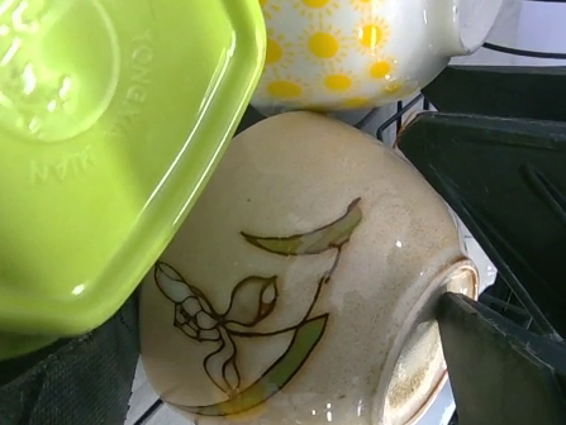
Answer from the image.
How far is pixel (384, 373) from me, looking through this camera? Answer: 12 centimeters.
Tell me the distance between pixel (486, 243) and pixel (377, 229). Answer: 5 centimeters.
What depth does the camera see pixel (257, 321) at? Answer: 11 centimeters.
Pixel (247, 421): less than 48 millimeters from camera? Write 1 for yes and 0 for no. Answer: 0
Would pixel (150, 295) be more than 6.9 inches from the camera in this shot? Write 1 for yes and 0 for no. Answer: 0
